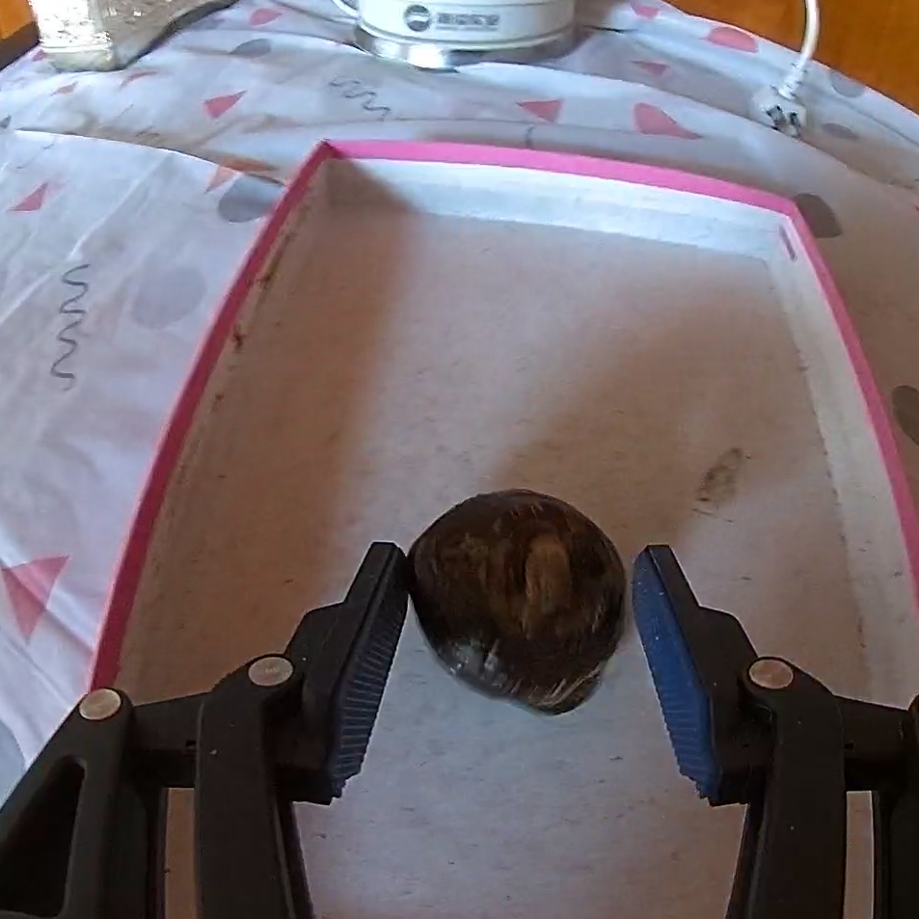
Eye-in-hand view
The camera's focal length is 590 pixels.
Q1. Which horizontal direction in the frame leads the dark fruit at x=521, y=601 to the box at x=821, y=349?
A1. right

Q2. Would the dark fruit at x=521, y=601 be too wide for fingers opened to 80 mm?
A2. no

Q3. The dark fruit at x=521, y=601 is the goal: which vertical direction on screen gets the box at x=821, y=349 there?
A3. down

